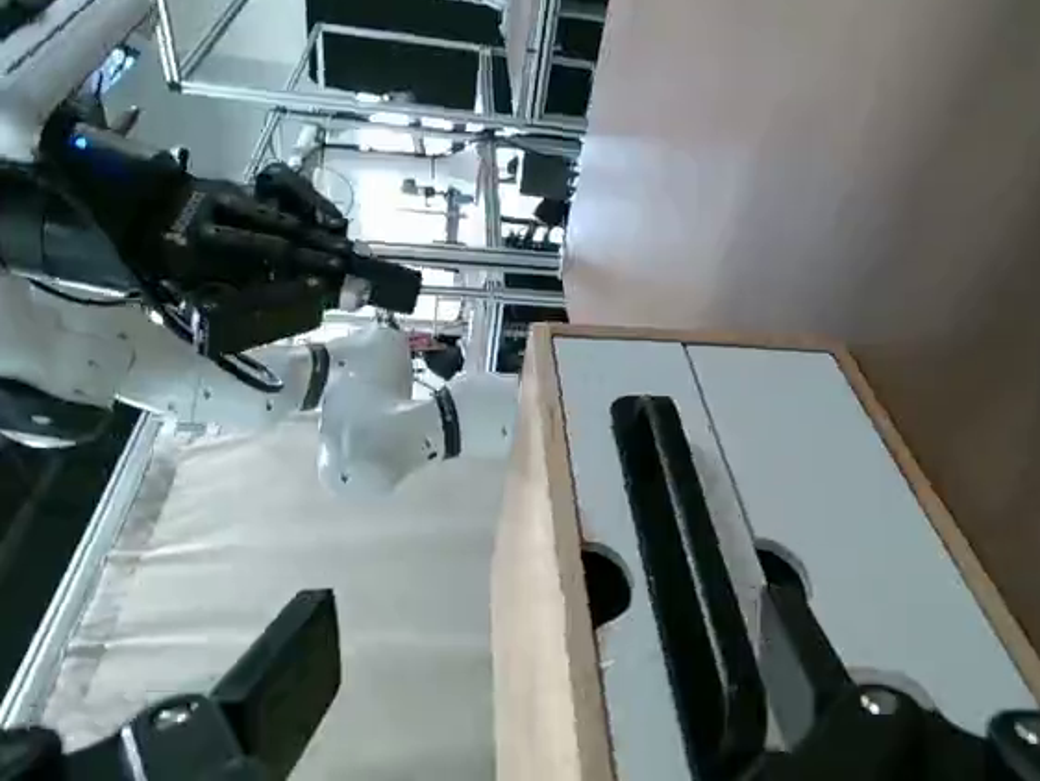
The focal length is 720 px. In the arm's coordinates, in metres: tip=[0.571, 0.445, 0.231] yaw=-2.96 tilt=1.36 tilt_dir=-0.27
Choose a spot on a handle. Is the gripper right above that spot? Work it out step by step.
Handle: pixel (676, 576)
Spot straight below the gripper: right of the image
Offset right in the image ≈ -0.131 m
Offset up in the image ≈ 0.004 m
Image right, in the arm's axes = (cos(yaw), sin(yaw)) = (cos(-2.96), sin(-2.96)) = (-0.984, -0.181)
Image up, in the arm's axes = (-sin(yaw), cos(yaw)) = (0.181, -0.984)
Move = offset right × image right + offset up × image up = -0.131 × (-0.984, -0.181) + 0.004 × (0.181, -0.984) = (0.130, 0.020) m
New position = tip + move = (0.571, 0.445) + (0.130, 0.020) = (0.701, 0.465) m
Length of the move = √(0.130² + 0.020²) = 0.132 m
Lined up (within 0.02 m)? 0.132 ≥ 0.02, so no
